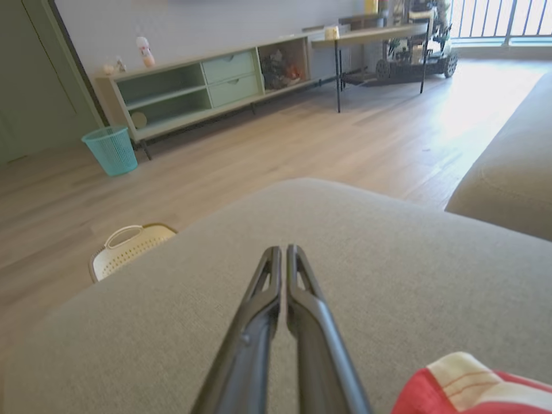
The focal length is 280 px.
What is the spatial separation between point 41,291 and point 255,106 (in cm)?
219.2

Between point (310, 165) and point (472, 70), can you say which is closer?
point (310, 165)

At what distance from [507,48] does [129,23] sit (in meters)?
3.496

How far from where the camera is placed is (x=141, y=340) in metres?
0.258

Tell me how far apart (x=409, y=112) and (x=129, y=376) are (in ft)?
6.885

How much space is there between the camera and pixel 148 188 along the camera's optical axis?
1546 millimetres

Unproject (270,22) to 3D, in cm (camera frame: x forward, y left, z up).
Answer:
(252.6, 4.6, 157.0)

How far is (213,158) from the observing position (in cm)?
175.8

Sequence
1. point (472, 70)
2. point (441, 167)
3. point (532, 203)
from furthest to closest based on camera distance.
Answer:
point (472, 70) > point (441, 167) > point (532, 203)

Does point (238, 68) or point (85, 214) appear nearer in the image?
point (85, 214)

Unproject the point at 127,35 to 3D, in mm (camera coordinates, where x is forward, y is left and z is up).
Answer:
(1934, 979, 1126)

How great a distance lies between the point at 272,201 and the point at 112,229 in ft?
3.500

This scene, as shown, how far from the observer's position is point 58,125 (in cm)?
254.1

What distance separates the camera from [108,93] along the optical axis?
1.759m

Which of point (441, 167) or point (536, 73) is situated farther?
point (536, 73)

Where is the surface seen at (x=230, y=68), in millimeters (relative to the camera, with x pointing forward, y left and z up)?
(2060, 319, 964)

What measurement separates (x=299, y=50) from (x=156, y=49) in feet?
3.637

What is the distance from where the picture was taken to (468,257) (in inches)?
10.56

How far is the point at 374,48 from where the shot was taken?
2.947 meters

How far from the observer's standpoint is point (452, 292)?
0.766 ft

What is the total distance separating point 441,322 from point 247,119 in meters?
2.361

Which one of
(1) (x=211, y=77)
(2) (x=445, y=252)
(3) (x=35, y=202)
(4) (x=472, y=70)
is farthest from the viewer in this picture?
(4) (x=472, y=70)

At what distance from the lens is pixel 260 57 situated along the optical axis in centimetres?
246.9
